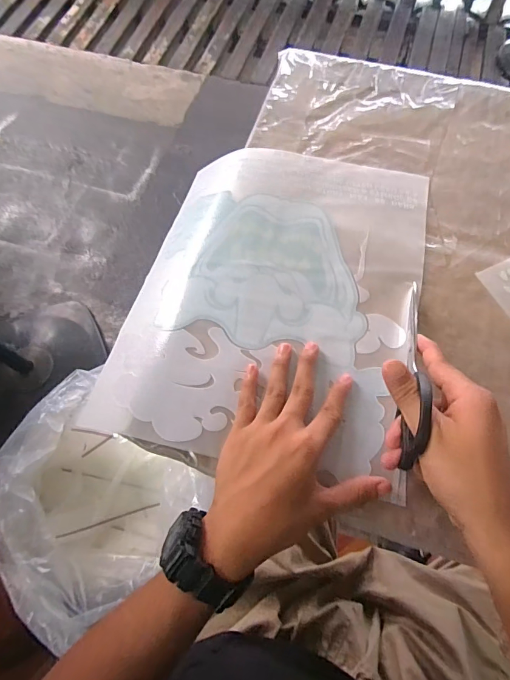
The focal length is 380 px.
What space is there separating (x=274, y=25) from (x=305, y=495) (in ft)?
7.784

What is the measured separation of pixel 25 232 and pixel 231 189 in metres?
1.268

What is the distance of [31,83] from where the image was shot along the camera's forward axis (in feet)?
5.293

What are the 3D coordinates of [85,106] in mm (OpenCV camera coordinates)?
(-672, -927, 1524)

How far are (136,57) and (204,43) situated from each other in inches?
12.96

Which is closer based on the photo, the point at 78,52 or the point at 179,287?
the point at 179,287

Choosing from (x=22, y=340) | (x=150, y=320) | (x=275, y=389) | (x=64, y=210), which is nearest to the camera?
(x=275, y=389)

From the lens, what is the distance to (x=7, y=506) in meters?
0.662

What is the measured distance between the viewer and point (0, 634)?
1.009m

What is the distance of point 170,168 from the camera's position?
149.6 centimetres

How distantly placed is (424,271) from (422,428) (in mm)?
190

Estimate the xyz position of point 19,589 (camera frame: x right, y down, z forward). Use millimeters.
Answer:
(-400, 424, 653)

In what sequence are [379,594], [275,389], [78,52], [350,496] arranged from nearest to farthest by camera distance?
1. [350,496]
2. [275,389]
3. [379,594]
4. [78,52]

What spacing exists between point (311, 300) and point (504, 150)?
0.309 meters

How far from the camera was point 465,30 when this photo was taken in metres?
1.813

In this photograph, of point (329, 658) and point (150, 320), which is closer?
point (150, 320)

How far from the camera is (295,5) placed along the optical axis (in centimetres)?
198.5

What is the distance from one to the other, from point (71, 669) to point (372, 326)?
0.372 metres

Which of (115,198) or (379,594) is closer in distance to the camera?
(379,594)

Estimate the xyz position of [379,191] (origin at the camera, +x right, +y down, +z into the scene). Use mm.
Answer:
(138, -165, 426)

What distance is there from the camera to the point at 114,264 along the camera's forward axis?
1.371m

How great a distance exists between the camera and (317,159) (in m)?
0.448

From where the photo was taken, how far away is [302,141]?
0.460 m
